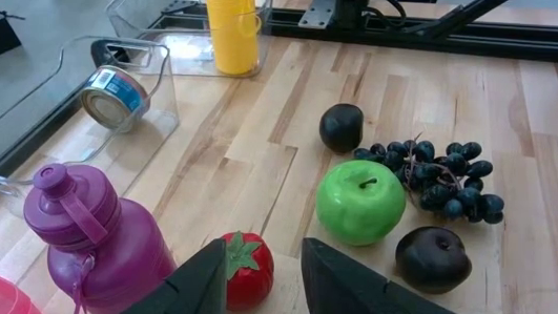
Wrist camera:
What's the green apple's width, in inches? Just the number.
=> 3.0
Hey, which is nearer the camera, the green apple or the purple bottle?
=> purple bottle
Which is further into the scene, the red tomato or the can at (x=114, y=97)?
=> can
